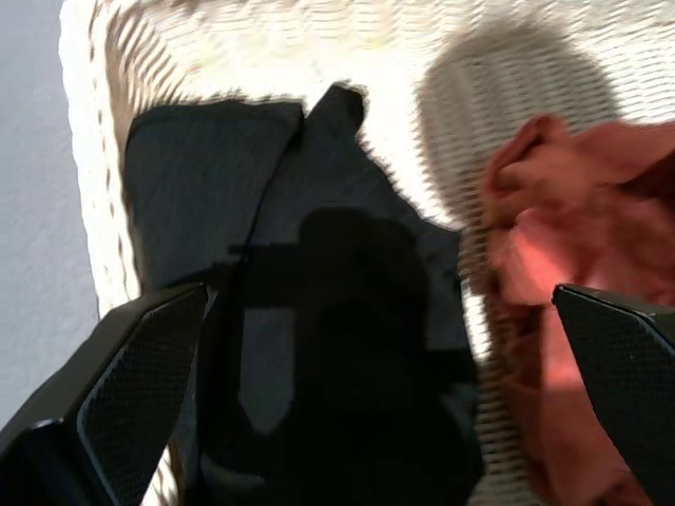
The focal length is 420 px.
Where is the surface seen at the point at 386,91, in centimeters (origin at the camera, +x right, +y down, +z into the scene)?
(2.9, -9.0, 22.2)

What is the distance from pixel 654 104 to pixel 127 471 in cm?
28.5

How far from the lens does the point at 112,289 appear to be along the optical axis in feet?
0.448

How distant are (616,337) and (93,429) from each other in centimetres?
10.2

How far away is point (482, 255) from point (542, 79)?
0.328 ft

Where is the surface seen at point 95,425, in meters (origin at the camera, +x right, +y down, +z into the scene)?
(-0.036, 0.026, 0.062)

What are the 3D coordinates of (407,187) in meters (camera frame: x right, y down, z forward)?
(0.039, -0.037, 0.214)

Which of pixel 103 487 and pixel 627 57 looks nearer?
pixel 103 487

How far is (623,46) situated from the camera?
217mm

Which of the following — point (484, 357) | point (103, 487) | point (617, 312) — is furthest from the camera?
point (484, 357)

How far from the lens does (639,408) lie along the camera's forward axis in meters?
0.083

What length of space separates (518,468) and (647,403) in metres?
0.137

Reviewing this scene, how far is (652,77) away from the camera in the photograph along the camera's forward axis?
0.727 ft

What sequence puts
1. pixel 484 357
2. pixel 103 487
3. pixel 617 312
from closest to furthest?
1. pixel 103 487
2. pixel 617 312
3. pixel 484 357

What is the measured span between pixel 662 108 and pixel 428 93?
0.128m

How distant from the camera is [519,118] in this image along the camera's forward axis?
0.706 feet

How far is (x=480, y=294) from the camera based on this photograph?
208 mm

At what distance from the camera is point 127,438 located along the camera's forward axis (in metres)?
0.070

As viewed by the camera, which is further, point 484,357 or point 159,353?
point 484,357

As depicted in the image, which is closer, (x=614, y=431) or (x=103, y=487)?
(x=103, y=487)

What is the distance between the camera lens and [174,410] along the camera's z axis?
90mm

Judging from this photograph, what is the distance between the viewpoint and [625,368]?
0.282 feet
